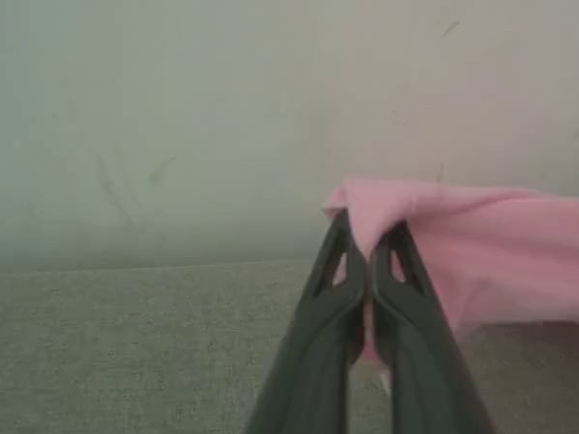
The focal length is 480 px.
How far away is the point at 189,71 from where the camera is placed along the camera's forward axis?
32.0 cm

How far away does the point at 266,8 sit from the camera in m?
0.298

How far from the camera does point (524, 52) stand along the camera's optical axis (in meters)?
0.326

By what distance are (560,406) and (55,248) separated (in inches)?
15.18

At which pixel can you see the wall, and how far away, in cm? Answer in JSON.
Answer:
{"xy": [251, 8], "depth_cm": 29.8}

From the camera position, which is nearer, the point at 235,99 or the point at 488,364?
the point at 488,364

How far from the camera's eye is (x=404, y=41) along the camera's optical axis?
317 mm

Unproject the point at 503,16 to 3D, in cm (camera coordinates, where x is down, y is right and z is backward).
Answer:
(-14.4, 15.3, -31.1)

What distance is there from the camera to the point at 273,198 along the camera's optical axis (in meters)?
0.401

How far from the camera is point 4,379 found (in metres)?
0.250

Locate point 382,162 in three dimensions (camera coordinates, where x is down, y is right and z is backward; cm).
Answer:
(-4.2, 7.3, -37.5)

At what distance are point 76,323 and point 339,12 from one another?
234mm

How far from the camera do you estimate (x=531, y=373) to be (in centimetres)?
24.7

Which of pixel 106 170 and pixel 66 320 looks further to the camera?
pixel 106 170

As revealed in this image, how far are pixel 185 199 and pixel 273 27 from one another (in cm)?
15.9

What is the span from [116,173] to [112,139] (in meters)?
0.031

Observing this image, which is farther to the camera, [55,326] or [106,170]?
[106,170]

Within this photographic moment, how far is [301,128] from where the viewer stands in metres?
0.351
